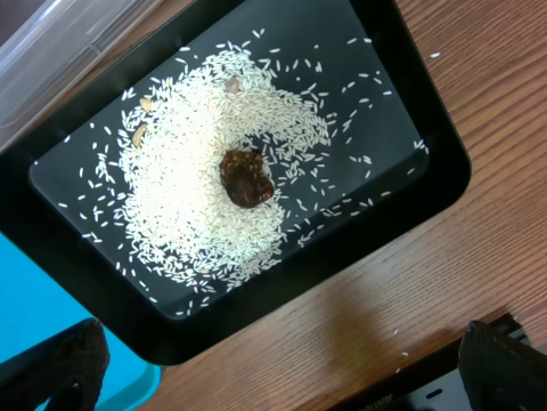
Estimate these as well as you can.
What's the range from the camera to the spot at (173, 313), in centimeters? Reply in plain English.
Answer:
The depth is 31.5 centimeters.
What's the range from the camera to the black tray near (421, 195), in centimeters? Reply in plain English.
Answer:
The depth is 27.2 centimeters.
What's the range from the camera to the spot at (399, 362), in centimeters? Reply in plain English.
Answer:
The depth is 33.7 centimeters.
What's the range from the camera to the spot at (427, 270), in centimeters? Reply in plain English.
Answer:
The depth is 31.3 centimeters.
